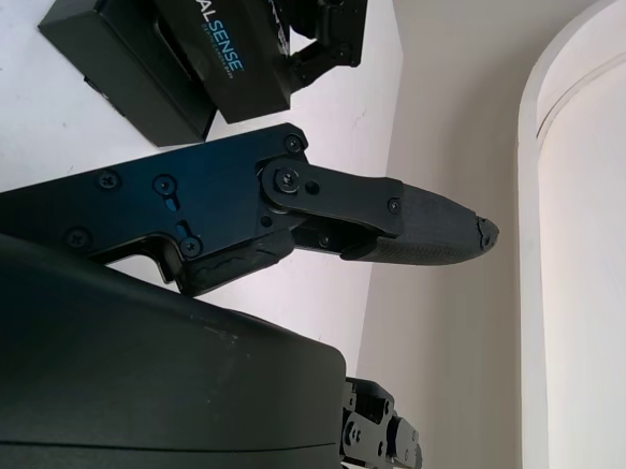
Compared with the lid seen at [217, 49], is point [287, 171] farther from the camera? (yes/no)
no
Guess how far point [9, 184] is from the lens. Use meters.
Maybe 0.186 m.
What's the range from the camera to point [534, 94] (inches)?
Somewhere near 31.8 in.
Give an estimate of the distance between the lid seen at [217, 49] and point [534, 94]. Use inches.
roughly 30.7 in
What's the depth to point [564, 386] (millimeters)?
Point [564, 386] sits about 698 mm away.
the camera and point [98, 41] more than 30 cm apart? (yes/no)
no
